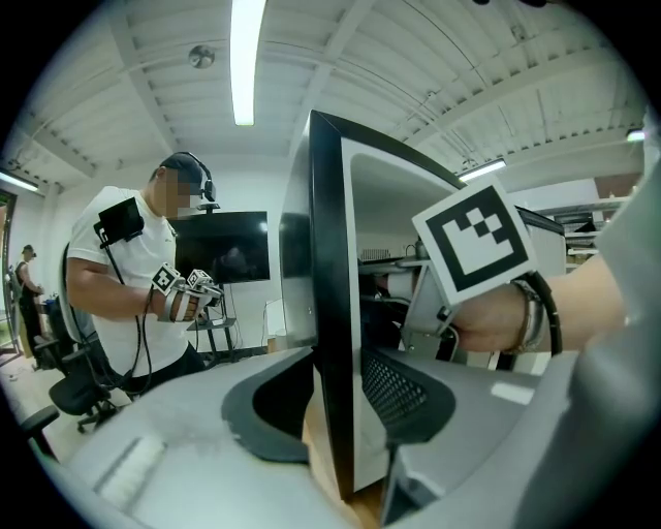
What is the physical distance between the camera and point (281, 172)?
1998mm

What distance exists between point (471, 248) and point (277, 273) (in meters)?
2.098

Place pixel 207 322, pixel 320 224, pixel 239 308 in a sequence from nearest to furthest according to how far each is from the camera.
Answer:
pixel 320 224, pixel 207 322, pixel 239 308

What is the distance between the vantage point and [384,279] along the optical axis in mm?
134

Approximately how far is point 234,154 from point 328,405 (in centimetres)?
278.5

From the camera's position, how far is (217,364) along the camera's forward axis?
153.6 cm

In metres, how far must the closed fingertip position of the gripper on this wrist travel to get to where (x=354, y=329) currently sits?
0.019

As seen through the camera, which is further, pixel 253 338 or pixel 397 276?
pixel 253 338

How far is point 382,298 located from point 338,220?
0.271 ft

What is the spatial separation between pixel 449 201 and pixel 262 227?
169.5cm

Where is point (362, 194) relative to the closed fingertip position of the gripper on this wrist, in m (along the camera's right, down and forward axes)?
(0.019, -0.128, 0.038)

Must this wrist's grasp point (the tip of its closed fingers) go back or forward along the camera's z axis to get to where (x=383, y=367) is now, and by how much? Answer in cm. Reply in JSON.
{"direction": "back", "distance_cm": 3.7}

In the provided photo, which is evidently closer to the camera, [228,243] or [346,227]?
[346,227]

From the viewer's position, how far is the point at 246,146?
170.7 cm

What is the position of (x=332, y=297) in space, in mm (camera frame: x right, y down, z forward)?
(-2, 18, 95)

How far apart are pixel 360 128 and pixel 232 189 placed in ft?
7.795

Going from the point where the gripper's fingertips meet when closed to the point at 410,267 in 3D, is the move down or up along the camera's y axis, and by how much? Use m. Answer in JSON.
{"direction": "up", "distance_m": 0.054}

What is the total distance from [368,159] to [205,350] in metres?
2.605

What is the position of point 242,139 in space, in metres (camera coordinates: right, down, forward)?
(-1.276, -1.759, 1.581)

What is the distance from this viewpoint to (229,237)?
1403 mm

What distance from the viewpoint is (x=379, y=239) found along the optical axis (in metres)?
0.362

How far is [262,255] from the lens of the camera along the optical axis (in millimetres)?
1525

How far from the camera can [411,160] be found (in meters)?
0.123

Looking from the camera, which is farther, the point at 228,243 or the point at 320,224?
the point at 228,243

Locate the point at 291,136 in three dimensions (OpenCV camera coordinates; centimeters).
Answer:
(-55.9, -168.0, 160.2)

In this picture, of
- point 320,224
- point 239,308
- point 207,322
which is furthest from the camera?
point 239,308

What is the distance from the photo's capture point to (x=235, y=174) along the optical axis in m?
1.750
